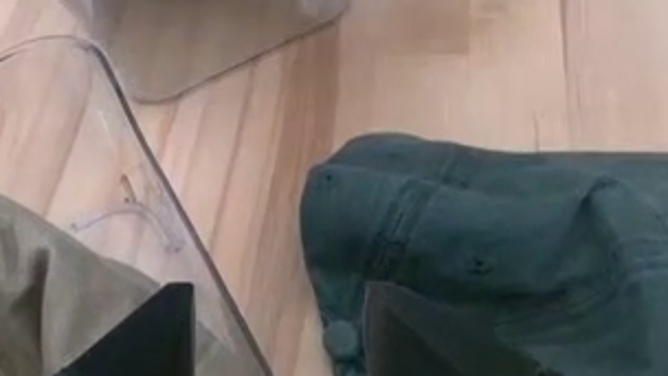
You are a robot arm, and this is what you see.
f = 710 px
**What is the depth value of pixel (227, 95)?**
about 39.4 centimeters

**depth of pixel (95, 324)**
about 19.1 centimeters

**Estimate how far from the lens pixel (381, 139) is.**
about 32.1 centimeters

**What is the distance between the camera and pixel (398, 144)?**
about 31.9 centimeters

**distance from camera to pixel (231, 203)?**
about 35.4 centimeters

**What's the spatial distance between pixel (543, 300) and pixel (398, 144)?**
about 8.9 centimeters

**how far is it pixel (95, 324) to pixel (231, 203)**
about 16.6 centimeters

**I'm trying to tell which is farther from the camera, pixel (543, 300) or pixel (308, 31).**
pixel (308, 31)

